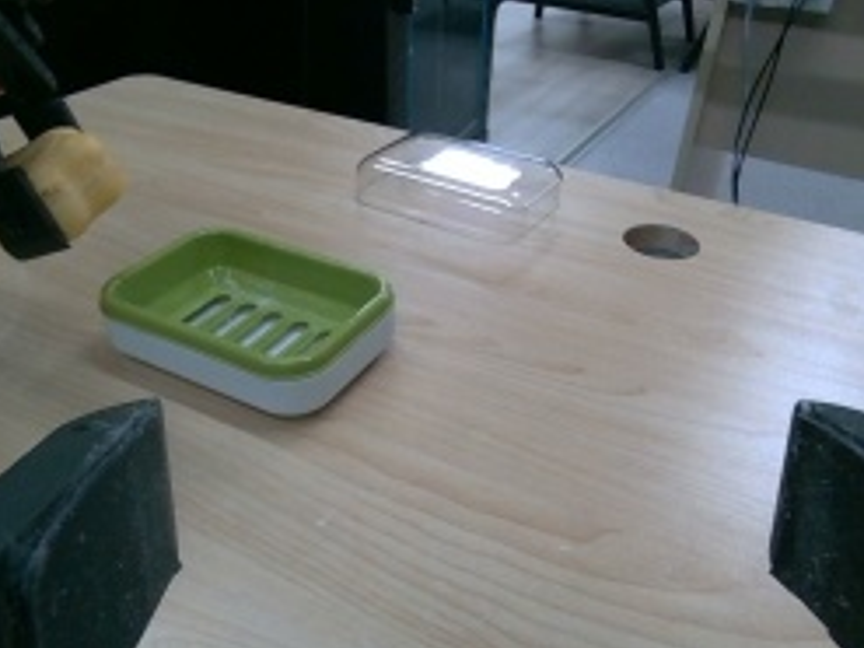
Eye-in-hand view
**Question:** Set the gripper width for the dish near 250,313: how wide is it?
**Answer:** 13.6 cm

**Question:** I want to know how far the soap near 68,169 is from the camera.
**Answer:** Approximately 32.4 cm.

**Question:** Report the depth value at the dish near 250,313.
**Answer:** About 40.7 cm.

